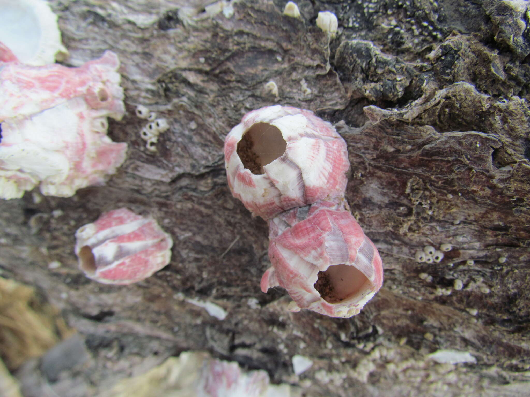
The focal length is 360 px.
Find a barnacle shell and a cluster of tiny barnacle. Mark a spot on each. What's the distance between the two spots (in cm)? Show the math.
Barnacle shell: pixel (284, 160), depth ≈ 7.1 cm
Cluster of tiny barnacle: pixel (151, 127), depth ≈ 9.7 cm
Gap across the image ≈ 3.7 cm
Depth gap = 9.7 − 7.1 = 2.6 cm
Distance = √(gap across the image² + depth gap²) = √(3.7² + 2.6²) = 4.5 cm
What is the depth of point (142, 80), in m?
0.096
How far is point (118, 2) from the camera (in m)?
0.096
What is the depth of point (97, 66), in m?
0.094
